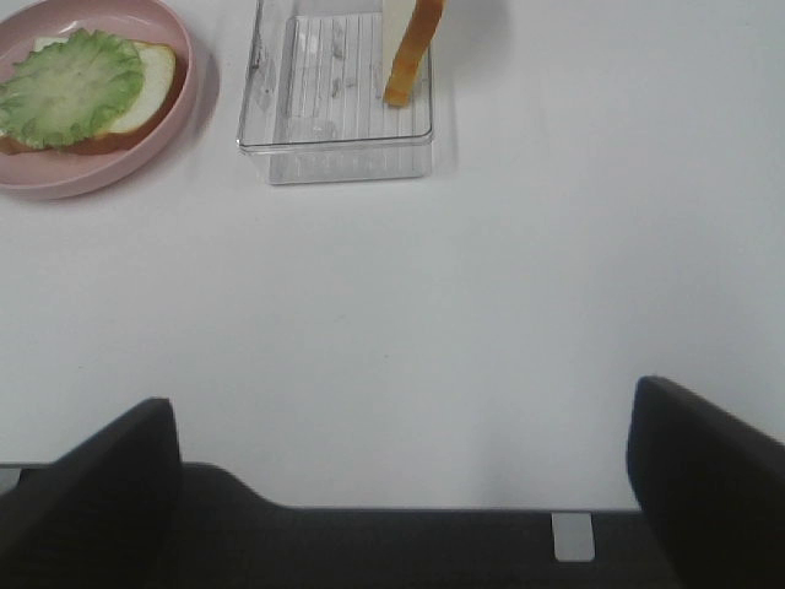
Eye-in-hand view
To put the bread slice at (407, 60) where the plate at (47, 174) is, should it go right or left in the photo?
Left
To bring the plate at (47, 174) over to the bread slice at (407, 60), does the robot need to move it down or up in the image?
Up
